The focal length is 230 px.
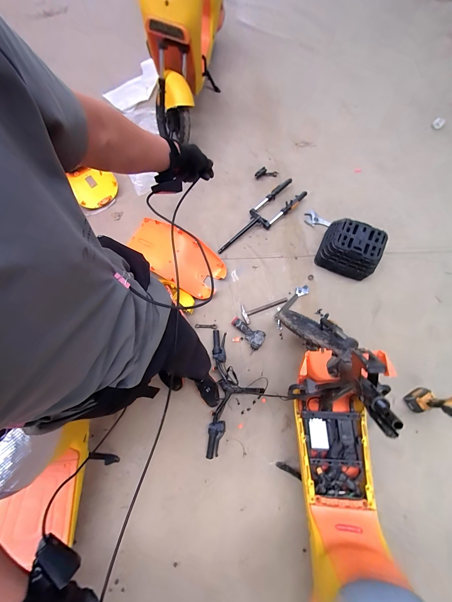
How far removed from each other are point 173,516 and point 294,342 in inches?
41.10

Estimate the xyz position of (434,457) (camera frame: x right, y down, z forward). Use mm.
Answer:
(1009, 758, 1108)

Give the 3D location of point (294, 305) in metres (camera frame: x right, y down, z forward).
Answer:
(0.408, 0.030, 1.377)

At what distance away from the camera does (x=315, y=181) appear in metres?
1.542

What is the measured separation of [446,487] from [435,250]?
1.297m

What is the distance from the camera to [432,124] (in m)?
1.692

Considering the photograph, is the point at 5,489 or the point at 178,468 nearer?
the point at 5,489

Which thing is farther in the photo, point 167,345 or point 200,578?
point 200,578

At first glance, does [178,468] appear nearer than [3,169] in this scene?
No

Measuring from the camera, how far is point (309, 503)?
2.955ft

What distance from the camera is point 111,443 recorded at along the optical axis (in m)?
1.161

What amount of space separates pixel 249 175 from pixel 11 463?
5.889ft

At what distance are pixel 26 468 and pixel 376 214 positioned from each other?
81.06 inches

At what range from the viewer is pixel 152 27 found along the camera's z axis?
1205 millimetres

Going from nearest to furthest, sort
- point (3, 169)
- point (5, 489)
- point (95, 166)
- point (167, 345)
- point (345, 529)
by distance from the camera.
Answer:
point (3, 169) → point (95, 166) → point (167, 345) → point (5, 489) → point (345, 529)

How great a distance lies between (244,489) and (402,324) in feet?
4.553

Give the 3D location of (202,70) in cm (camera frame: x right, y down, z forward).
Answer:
(-14.5, -145.0, 147.7)

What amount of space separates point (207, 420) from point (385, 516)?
956 mm

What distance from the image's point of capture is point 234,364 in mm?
1263

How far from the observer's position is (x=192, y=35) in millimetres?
1296

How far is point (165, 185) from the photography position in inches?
20.91

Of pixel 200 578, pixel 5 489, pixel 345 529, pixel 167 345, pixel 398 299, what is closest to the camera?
pixel 167 345

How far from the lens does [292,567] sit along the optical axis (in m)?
1.004
